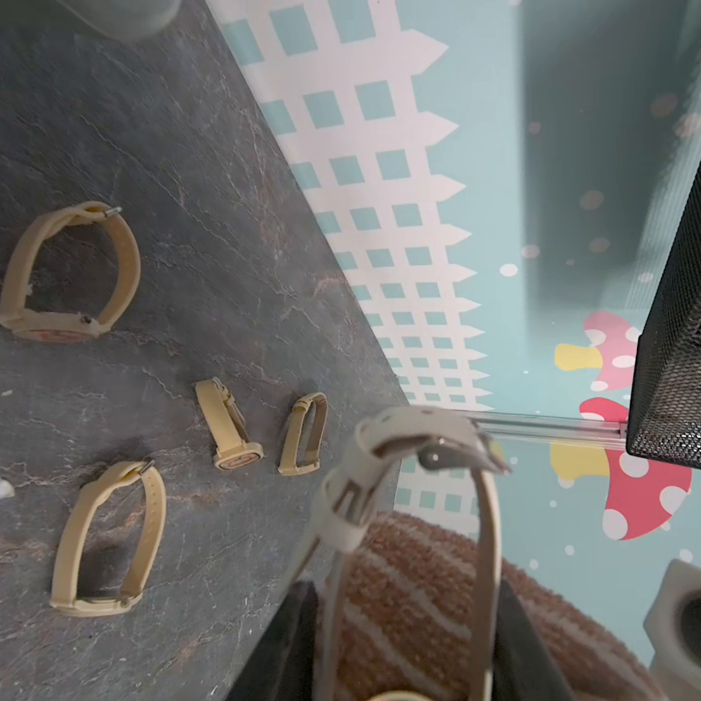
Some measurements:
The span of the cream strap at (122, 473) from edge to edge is 0.053 m.
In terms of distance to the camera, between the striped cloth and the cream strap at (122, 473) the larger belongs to the cream strap.
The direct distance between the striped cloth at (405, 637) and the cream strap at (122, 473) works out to 0.228 m.
